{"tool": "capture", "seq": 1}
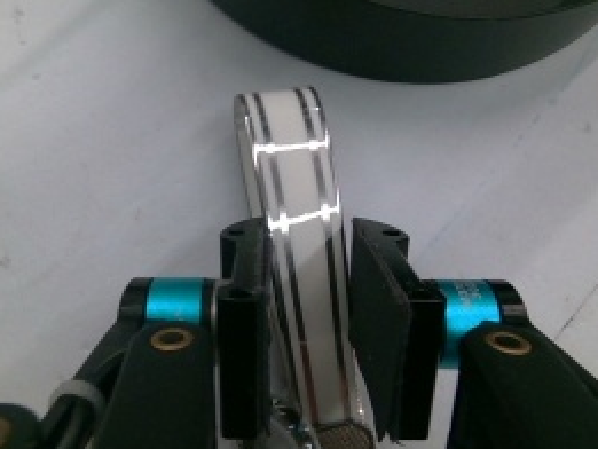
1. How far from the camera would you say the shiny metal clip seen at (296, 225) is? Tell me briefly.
About 91 millimetres from the camera.
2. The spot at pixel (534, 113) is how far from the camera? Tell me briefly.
132 millimetres from the camera.
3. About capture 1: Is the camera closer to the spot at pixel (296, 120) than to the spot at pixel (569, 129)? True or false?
true
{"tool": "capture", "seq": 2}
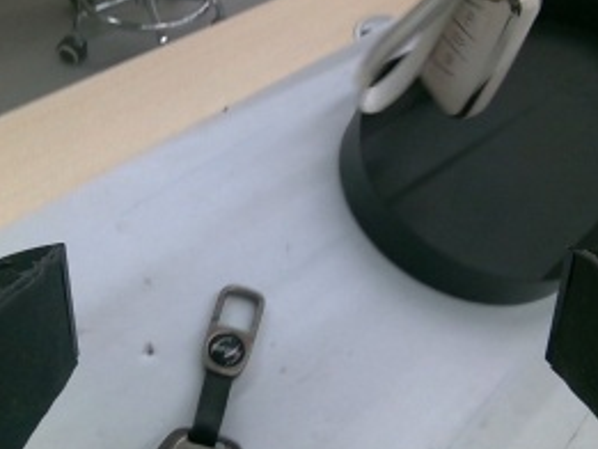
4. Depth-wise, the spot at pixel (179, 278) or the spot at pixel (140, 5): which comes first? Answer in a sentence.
That would be the spot at pixel (179, 278).
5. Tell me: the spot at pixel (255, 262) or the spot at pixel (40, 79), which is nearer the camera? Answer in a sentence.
It's the spot at pixel (255, 262).
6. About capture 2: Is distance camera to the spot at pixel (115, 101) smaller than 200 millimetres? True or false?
false
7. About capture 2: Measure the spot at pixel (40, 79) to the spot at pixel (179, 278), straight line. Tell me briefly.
approx 1081 millimetres
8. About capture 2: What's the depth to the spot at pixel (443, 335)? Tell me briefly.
Estimated at 242 millimetres.
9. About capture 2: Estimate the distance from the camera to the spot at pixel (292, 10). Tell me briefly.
Around 391 millimetres.
